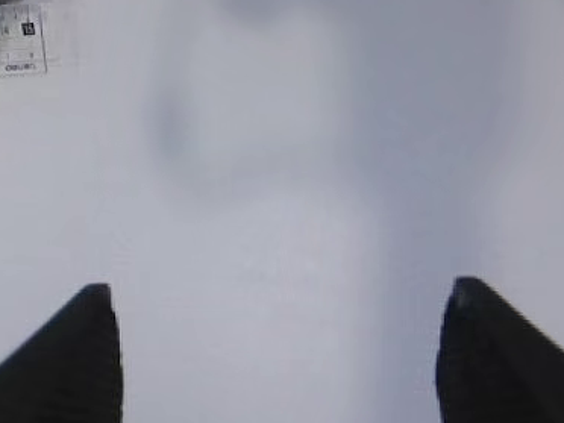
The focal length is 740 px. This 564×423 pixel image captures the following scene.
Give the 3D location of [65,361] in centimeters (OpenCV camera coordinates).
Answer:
(-2.7, 1.8, 9.4)

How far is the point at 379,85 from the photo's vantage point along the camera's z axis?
1.028 feet

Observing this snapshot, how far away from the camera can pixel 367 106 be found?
0.32 meters

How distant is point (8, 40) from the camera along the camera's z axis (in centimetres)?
30.4

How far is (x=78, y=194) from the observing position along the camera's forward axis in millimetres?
330

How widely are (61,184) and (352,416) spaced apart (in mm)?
166

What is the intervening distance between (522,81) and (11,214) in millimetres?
229

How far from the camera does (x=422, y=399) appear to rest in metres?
0.34

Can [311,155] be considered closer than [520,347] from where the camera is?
No

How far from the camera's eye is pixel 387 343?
1.106 ft

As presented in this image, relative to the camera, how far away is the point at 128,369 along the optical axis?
0.35m

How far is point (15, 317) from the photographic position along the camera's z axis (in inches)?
13.53

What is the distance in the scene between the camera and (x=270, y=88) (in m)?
0.32

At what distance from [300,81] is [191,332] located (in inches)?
4.85

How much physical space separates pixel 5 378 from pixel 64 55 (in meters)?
0.25

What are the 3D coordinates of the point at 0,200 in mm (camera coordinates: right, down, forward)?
(-125, -5, 332)

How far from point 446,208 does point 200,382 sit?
135mm

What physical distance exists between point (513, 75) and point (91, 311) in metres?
0.25

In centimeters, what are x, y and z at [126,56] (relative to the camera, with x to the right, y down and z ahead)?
(-6.7, -6.6, 31.6)

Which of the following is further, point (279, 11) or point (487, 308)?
point (279, 11)
